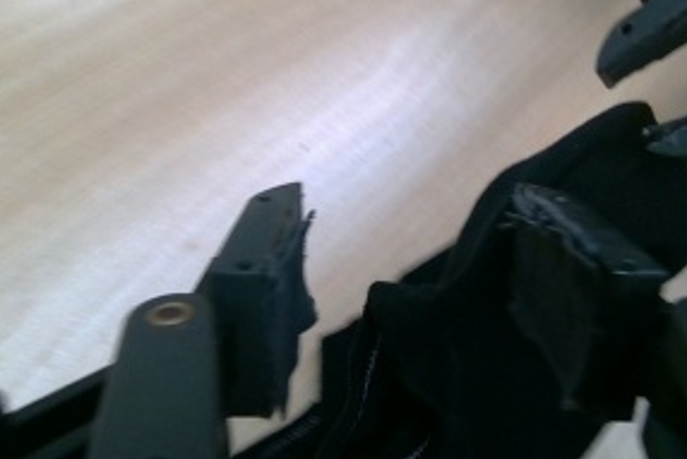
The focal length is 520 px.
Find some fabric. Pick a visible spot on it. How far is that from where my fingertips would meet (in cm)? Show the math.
Where the fingertips would meet: at (404, 227), depth: about 11.2 cm
Fabric: at (438, 428), depth: about 16.3 cm
Forward = object depth - fingertip depth = 16.3 - 11.2 = 5.1 cm
Right of the fingertips: about 1.5 cm
Down from the fingertips: about 6.4 cm
Total distance = sqrt(forward^2 + right^2 + down^2) = sqrt(5.1^2 + 1.5^2 + 6.4^2) = 8.3 cm
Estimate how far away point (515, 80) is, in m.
0.220
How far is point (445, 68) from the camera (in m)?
0.215
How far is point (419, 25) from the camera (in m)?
0.219
